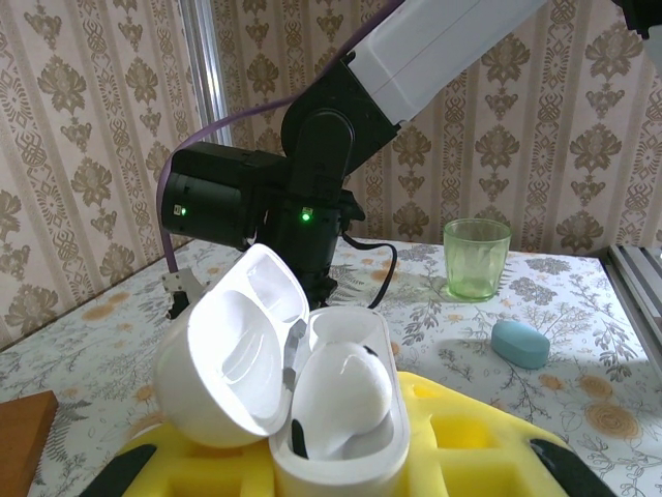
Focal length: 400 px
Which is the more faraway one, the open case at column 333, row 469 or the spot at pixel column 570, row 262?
the spot at pixel column 570, row 262
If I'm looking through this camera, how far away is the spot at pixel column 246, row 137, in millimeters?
821 mm
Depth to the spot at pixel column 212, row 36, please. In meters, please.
0.755 m
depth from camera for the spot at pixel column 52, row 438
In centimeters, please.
35.9 cm
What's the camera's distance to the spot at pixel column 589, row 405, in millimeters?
357 mm
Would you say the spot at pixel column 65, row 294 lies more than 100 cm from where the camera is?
no
